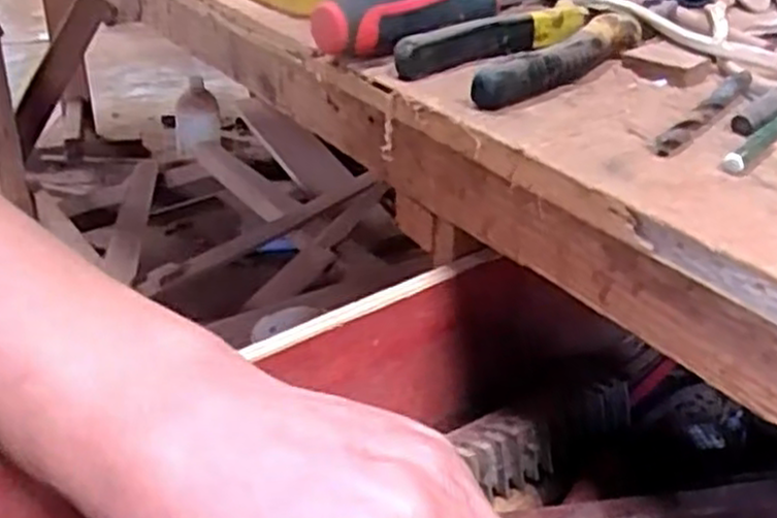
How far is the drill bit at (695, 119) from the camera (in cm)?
33.0
